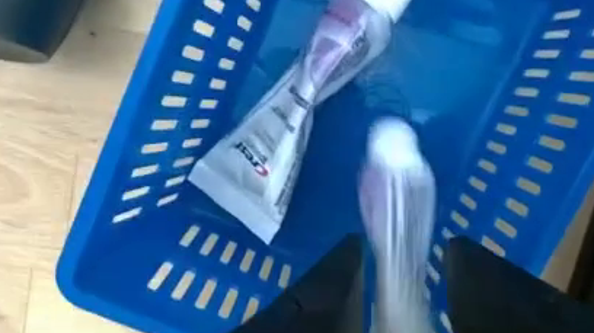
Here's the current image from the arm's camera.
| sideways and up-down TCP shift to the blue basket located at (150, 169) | left by 6.9 cm and up by 0.9 cm |
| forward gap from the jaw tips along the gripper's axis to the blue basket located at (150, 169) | 2.9 cm |
